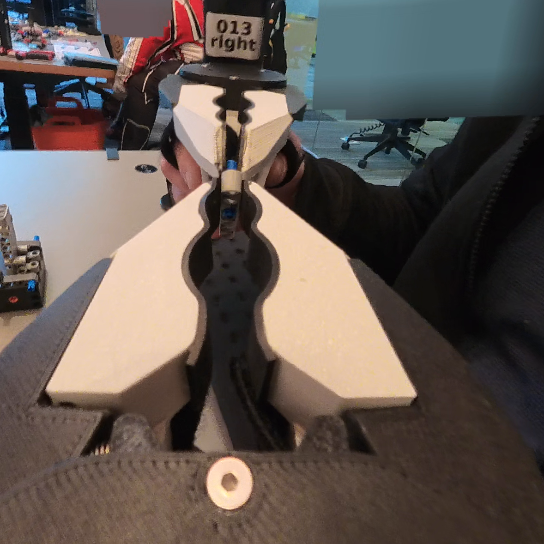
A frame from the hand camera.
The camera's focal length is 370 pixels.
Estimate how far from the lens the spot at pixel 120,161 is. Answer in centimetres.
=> Approximately 55.8 cm
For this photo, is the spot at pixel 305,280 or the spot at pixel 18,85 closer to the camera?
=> The spot at pixel 305,280
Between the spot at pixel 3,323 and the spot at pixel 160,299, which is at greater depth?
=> The spot at pixel 3,323
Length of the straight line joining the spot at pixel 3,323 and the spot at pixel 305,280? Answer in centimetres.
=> Approximately 29.8 cm
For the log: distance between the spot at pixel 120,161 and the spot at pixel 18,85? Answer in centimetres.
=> Approximately 115.9 cm
